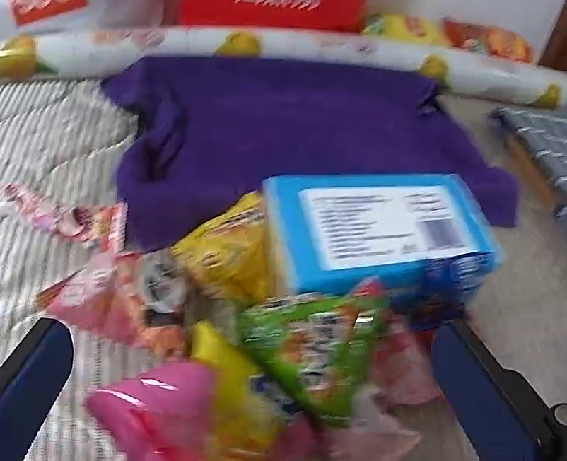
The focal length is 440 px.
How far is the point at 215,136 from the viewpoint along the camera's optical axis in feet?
1.296

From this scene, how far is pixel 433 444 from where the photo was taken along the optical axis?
9.73 inches

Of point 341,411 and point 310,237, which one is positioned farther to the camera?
point 310,237

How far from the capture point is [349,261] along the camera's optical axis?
258 millimetres

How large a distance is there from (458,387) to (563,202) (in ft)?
1.373

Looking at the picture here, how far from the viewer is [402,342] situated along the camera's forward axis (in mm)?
238

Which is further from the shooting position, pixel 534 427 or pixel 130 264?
pixel 130 264

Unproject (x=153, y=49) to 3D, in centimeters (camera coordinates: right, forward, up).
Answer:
(-13.5, 41.1, 18.8)

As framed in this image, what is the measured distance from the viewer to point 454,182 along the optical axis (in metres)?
0.325

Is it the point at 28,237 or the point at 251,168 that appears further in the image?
the point at 251,168

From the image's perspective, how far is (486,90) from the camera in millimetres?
546

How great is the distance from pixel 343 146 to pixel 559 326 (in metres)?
0.270

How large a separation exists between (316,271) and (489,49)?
1.845 ft

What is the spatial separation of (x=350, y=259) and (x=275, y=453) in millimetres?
120

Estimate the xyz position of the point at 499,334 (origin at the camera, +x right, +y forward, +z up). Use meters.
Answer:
(0.173, 0.311, -0.085)

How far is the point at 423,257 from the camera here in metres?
0.270

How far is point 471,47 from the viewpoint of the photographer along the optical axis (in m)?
0.592

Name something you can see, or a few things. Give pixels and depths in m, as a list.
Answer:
- blue box (374,232): 0.275 m
- purple towel (296,133): 0.420 m
- green packet (317,352): 0.222 m
- printed roll (261,48): 0.440 m
